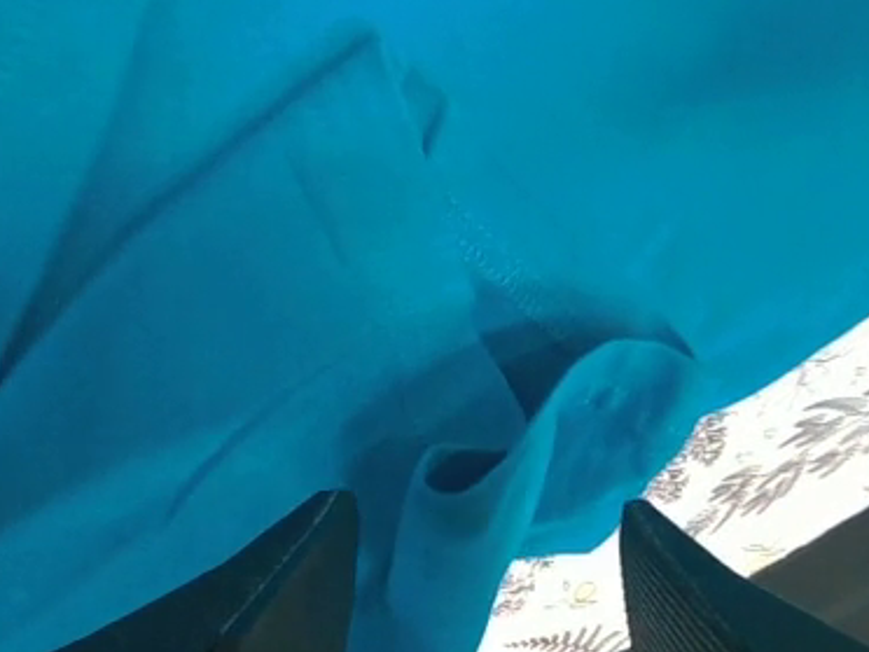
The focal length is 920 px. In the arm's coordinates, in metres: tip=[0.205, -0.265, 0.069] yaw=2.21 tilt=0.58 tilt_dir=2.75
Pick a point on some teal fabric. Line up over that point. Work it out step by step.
Teal fabric: pixel (218, 176)
Where the gripper would land: (369, 383)
Error right in the picture: about -0.022 m
Error up in the picture: about 0.045 m
Picture right, in the arm's axes = (cos(yaw), sin(yaw)) = (cos(2.21), sin(2.21)) = (-0.597, 0.803)
Picture up, in the arm's axes = (-sin(yaw), cos(yaw)) = (-0.803, -0.597)
Move = error right * picture right + error up * picture up = -0.022 * (-0.597, 0.803) + 0.045 * (-0.803, -0.597) = (-0.023, -0.045) m
New position = tip + move = (0.205, -0.265) + (-0.023, -0.045) = (0.182, -0.310) m
Length of the move = sqrt((-0.023)^2 + (-0.045)^2) = 0.051 m
Lined up before the move (within 0.02 m)? 0.051 >= 0.02, so no
